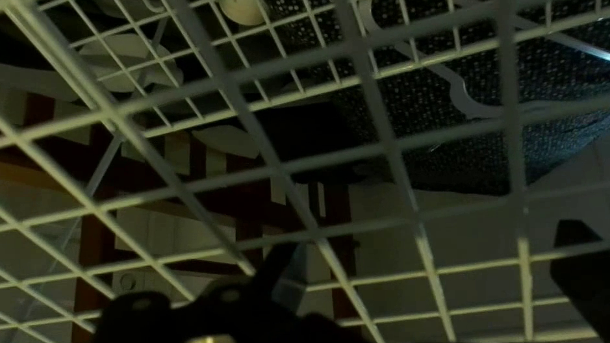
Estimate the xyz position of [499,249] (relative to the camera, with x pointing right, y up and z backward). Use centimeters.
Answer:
(43.8, -17.5, -104.5)

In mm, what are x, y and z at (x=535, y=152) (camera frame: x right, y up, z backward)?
(414, 33, -832)

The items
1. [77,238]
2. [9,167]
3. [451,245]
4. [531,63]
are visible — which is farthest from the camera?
[451,245]

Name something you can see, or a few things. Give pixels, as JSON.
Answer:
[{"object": "rack", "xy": [332, 243]}]

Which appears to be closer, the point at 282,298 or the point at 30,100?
the point at 282,298

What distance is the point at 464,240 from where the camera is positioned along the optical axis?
1103 millimetres

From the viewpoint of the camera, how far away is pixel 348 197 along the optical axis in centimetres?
136.4

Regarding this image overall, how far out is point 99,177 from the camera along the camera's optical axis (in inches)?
30.00

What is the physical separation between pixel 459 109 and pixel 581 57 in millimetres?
140

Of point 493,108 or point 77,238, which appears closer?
point 493,108

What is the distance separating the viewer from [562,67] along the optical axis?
507 millimetres

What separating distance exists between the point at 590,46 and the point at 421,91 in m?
0.176

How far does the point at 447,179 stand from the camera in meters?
0.943

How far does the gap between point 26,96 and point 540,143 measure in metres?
0.818

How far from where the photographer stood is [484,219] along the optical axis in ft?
3.556

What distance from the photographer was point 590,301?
13.2 centimetres

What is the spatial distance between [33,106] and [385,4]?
559 millimetres

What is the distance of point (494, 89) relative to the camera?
54.3cm
